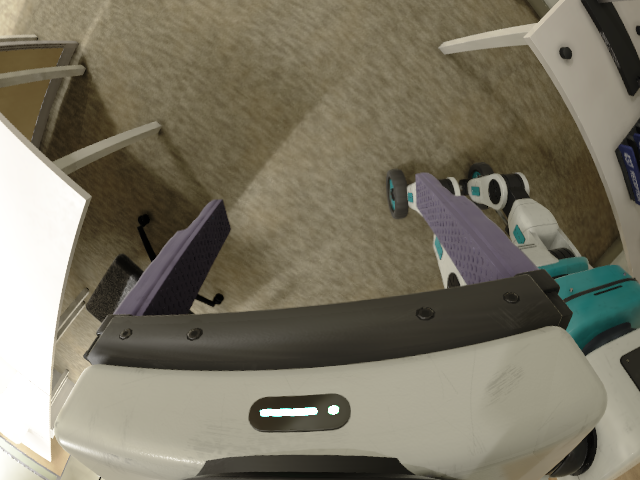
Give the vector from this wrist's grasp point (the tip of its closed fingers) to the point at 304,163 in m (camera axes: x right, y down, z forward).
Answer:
(-0.066, -0.301, 1.111)

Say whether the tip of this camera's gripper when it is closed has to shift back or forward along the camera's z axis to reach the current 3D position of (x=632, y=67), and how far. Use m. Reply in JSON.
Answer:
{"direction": "forward", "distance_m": 0.189}

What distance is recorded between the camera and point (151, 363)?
0.219ft

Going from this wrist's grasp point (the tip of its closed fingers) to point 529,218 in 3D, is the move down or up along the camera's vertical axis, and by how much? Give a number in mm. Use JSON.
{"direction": "up", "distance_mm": 35}

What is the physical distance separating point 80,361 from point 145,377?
122.12 inches

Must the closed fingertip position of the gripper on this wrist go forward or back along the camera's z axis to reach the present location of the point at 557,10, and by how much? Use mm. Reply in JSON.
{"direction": "forward", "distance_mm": 179}

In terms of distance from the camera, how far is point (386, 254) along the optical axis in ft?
5.030

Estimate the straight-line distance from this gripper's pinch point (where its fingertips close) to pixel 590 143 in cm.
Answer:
73.3

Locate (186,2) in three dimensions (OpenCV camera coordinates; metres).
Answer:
(-0.553, -0.984, 0.962)

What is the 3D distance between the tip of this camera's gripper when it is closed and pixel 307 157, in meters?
1.146

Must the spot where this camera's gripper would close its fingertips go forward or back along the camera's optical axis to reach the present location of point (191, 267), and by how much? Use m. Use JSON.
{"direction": "back", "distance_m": 0.059}

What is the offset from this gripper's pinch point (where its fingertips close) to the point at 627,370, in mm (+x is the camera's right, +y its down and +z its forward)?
(388, 190, 29)

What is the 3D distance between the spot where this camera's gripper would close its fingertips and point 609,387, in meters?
0.410

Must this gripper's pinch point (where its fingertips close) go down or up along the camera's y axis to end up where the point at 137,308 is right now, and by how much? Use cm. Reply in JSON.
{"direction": "down", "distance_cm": 5.2}

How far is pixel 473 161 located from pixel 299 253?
93.9 cm

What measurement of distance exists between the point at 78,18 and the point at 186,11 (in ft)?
2.031

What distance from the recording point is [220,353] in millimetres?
69

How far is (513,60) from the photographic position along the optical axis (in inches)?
41.62

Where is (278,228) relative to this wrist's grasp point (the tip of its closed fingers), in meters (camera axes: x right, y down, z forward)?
(-0.194, -0.028, 1.260)

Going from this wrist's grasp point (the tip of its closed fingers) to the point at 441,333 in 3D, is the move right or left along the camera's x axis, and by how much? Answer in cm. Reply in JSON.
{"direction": "right", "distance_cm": 2.7}
